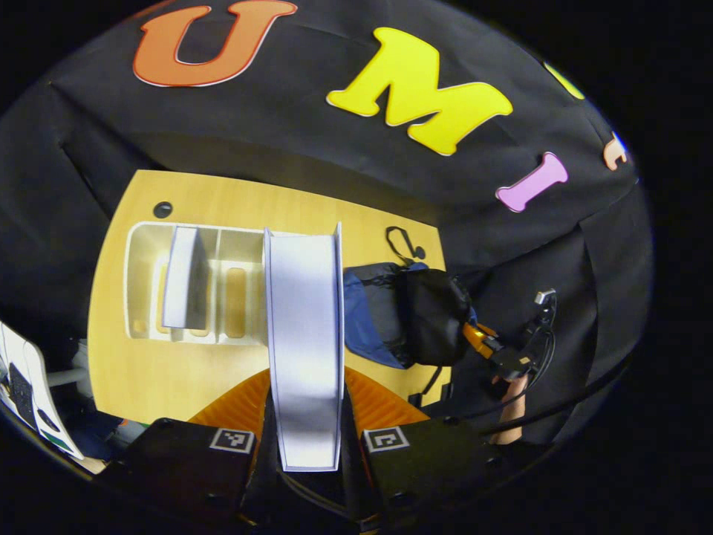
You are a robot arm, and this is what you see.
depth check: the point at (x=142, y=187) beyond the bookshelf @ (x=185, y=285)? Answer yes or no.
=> Yes.
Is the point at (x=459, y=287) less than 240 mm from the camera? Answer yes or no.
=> No.
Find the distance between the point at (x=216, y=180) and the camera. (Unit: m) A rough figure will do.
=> 0.52 m.
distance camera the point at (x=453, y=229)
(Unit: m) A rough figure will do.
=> 0.88 m.
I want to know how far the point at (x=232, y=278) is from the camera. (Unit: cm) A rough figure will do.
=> 47 cm.
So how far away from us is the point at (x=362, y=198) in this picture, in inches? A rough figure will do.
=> 28 in.
